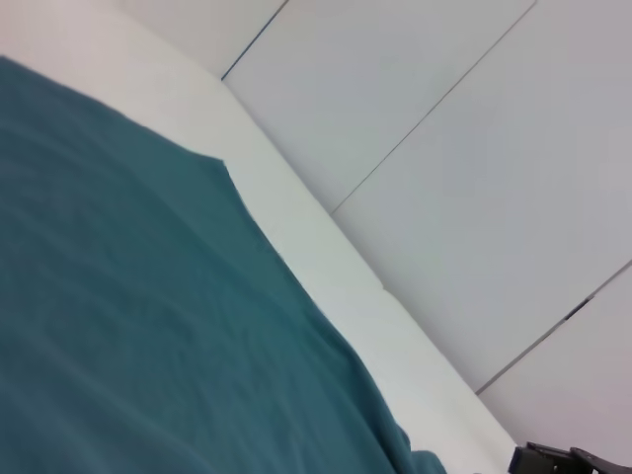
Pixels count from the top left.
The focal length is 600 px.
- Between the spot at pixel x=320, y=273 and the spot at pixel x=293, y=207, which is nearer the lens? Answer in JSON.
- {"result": "spot at pixel x=320, y=273"}
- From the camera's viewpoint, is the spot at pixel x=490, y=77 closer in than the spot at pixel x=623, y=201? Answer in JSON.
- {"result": false}
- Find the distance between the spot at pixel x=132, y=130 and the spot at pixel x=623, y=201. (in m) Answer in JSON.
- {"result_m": 0.650}
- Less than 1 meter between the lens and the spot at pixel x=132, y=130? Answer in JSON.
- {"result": true}
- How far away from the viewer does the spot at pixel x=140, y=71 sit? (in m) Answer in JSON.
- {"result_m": 0.833}
